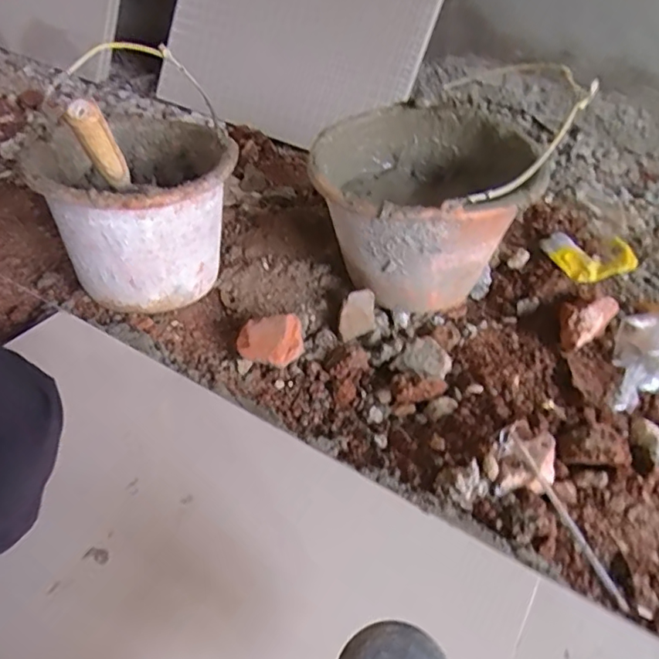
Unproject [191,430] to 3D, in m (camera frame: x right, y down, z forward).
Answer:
(-0.139, 0.102, 0.547)

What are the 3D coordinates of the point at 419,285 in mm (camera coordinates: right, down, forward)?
(115, -56, 699)

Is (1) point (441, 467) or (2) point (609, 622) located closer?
(2) point (609, 622)

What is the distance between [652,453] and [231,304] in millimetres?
559

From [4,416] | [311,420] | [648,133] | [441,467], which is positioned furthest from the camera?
[648,133]

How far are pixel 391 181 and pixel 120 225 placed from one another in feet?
1.274

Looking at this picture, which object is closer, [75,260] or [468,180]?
[75,260]

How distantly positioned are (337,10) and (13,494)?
3.651 ft

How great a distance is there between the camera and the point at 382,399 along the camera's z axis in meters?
0.670

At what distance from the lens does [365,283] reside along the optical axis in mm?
731

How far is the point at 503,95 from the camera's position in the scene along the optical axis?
46.17 inches

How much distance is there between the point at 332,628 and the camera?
1.384 feet

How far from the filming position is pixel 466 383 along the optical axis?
0.687 meters

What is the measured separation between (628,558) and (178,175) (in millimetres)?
728

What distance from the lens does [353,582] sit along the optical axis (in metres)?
0.451

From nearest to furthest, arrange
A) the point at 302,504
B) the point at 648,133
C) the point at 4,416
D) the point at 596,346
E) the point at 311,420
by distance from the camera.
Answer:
1. the point at 4,416
2. the point at 302,504
3. the point at 311,420
4. the point at 596,346
5. the point at 648,133

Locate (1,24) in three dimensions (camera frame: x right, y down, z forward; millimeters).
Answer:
(-948, -881, 1582)

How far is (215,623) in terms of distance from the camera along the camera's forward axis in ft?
1.359

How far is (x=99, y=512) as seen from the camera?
47.8 centimetres

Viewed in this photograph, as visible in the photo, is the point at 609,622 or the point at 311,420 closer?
the point at 609,622

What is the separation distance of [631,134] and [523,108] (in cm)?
22.1

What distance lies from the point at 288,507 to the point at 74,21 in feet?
5.057

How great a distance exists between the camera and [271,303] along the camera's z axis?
77.9 centimetres
